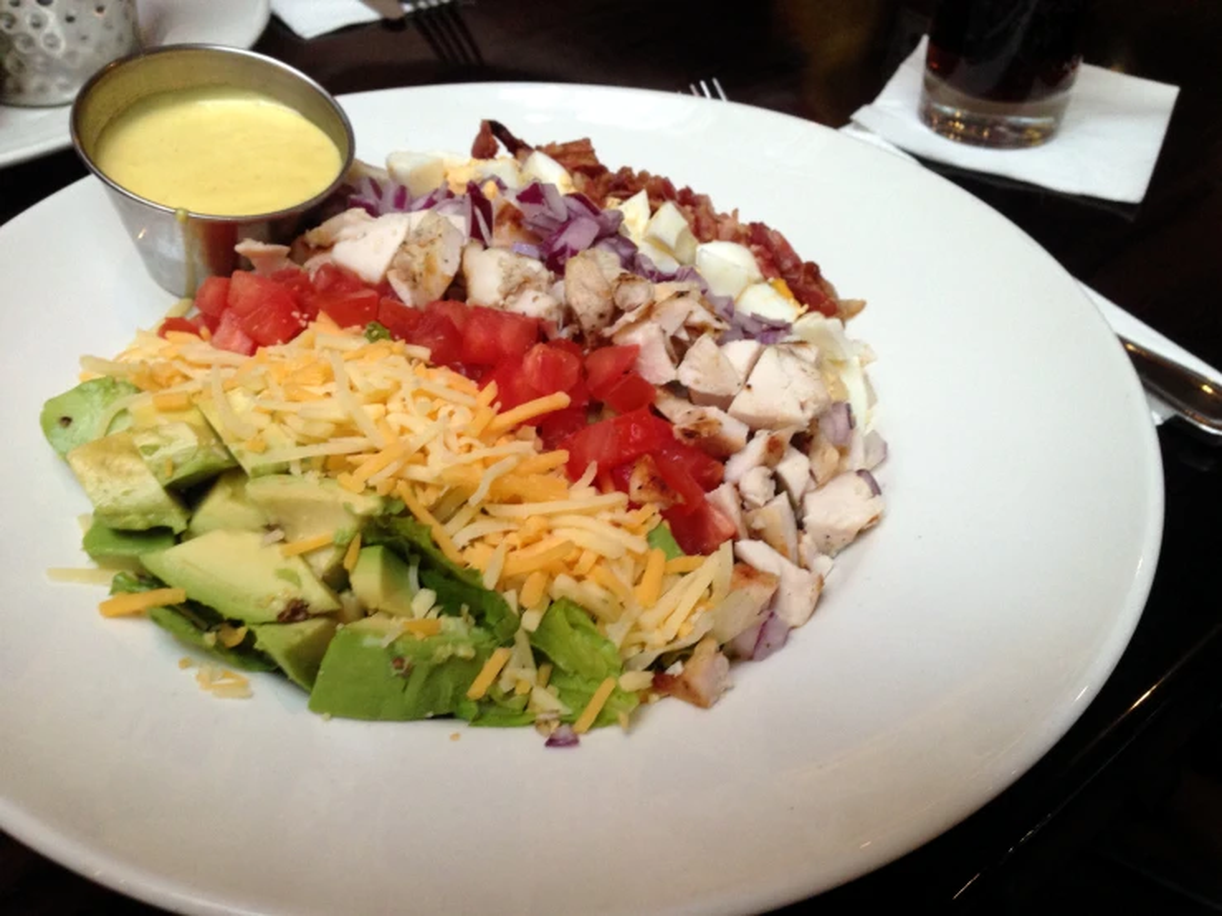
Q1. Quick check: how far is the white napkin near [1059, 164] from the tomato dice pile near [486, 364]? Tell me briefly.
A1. Around 248 millimeters, point to point.

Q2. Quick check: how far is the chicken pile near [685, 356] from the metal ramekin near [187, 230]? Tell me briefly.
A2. Around 143 millimeters, point to point.

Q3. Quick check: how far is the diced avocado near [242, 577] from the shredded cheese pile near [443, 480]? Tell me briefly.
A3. Around 50 millimeters, point to point.

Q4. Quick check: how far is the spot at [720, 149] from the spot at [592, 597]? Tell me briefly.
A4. Around 205 millimeters, point to point.

